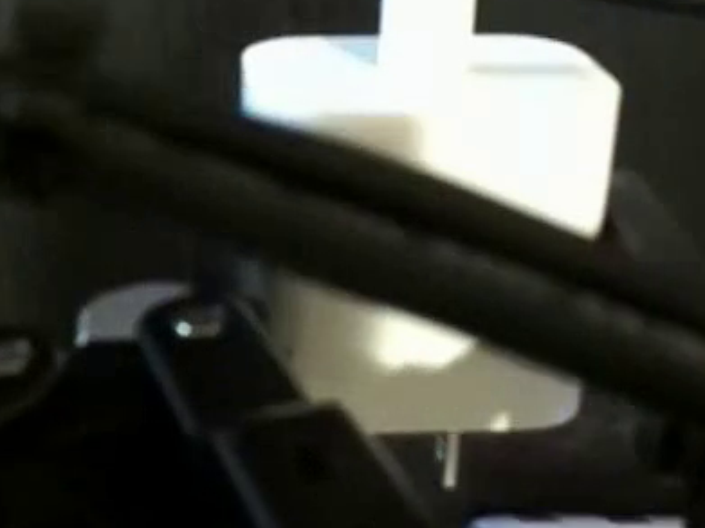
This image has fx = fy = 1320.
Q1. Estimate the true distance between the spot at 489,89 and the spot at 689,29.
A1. 164 millimeters

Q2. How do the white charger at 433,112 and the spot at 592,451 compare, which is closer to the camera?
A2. the white charger at 433,112

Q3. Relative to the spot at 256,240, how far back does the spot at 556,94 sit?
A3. 27 millimeters

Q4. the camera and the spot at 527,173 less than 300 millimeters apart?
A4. yes

